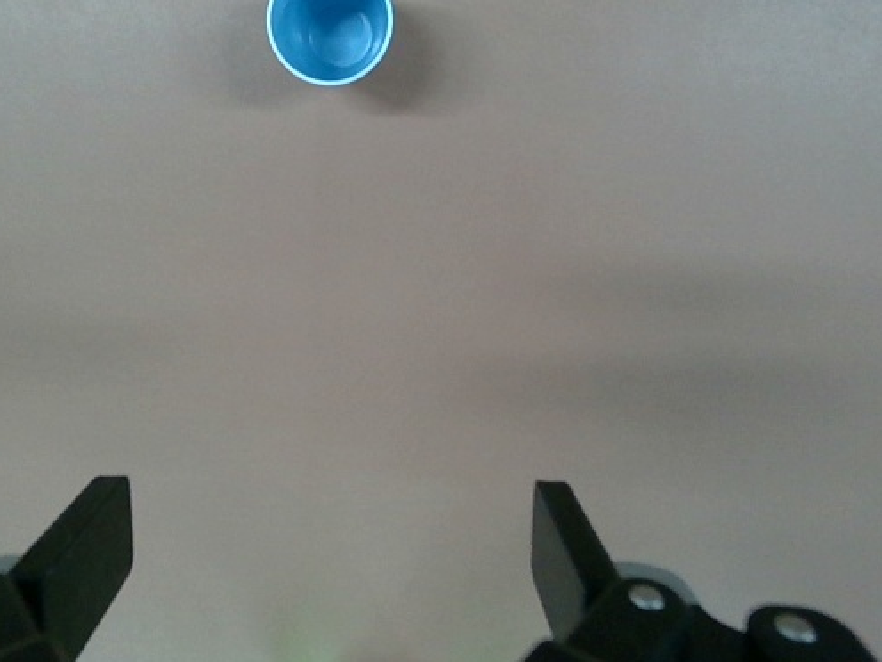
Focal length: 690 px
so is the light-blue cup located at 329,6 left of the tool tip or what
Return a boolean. True
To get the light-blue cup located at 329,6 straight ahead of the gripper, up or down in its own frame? up
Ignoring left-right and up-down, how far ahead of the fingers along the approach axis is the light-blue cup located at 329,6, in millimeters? 382
